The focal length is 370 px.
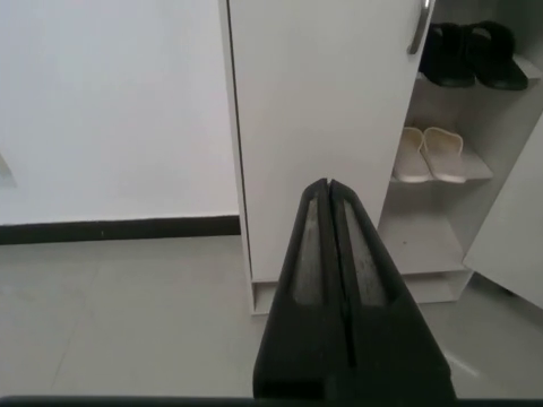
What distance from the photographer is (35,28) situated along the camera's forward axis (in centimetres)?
68.8

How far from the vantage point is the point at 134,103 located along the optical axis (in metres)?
0.783

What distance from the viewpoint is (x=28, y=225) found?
989 millimetres

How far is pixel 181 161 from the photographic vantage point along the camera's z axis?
2.896 feet

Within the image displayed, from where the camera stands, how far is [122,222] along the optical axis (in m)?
0.993

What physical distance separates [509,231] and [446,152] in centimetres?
19.7

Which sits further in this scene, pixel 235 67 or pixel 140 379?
pixel 140 379

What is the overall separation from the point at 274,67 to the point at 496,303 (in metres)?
0.836

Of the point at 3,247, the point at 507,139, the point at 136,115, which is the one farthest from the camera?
the point at 3,247

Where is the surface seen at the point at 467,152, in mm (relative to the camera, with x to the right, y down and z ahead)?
(417, -110, 753)

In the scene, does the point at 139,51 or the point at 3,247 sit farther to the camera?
the point at 3,247

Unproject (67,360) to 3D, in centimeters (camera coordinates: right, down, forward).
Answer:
(-44.2, 34.1, 82.2)

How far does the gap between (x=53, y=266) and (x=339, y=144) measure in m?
0.834

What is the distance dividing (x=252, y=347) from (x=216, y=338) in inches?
3.38

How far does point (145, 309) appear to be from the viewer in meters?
0.897

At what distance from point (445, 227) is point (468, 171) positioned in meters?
0.213

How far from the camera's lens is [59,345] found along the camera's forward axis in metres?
0.844

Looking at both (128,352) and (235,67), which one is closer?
(235,67)

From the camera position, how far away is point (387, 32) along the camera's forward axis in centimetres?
44.1

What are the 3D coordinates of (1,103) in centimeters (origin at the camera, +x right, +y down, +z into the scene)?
(-54.2, -20.2, 77.8)

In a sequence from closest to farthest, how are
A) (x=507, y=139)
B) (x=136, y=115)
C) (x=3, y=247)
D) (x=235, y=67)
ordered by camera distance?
(x=235, y=67)
(x=507, y=139)
(x=136, y=115)
(x=3, y=247)

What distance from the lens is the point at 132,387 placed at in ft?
2.550

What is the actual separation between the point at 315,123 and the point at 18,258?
35.77 inches
